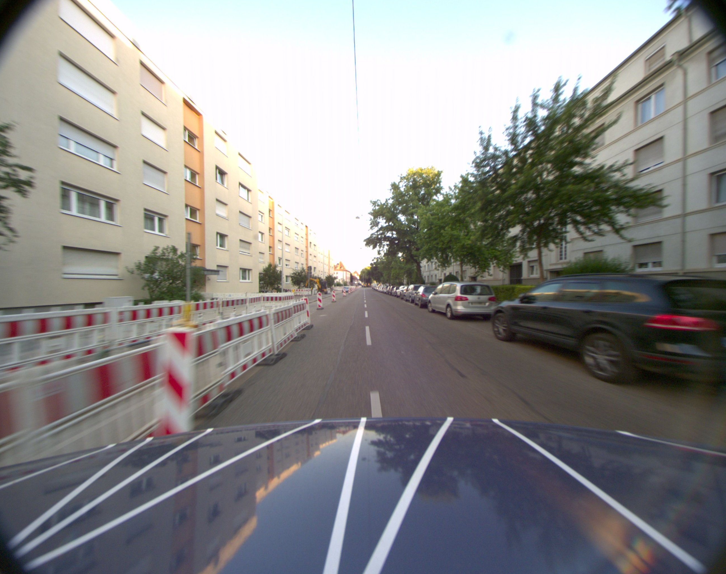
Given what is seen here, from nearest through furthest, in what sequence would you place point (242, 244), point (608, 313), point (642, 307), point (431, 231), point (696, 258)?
point (642, 307) → point (608, 313) → point (696, 258) → point (431, 231) → point (242, 244)

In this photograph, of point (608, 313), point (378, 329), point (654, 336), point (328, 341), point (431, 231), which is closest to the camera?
point (654, 336)

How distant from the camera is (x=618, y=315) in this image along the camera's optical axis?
12.7 feet

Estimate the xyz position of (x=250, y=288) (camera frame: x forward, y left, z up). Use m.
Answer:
(26.57, 11.68, -0.17)

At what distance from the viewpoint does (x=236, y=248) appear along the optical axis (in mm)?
24113

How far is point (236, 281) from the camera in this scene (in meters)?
24.0

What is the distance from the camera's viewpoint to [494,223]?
12.6m

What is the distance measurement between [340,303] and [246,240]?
37.5ft

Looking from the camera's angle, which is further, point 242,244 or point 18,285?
point 242,244

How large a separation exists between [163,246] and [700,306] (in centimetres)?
2134

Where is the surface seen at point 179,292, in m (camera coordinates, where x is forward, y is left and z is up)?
(13.74, 9.82, -0.32)

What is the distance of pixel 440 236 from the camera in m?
23.1

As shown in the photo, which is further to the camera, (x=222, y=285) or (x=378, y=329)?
(x=222, y=285)

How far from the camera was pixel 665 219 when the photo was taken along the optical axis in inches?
567

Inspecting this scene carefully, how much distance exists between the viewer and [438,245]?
76.3 feet

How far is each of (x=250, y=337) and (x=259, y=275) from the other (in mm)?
25542

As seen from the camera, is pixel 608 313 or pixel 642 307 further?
pixel 608 313

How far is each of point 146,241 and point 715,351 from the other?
20.9 meters

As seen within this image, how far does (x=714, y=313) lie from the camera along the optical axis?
3.21 meters

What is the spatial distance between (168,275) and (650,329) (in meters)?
17.2

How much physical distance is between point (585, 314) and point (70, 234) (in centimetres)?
1827

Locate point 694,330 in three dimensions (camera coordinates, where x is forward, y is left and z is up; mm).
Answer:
(3176, -4158, -552)

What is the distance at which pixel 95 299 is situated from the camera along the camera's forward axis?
1225 cm
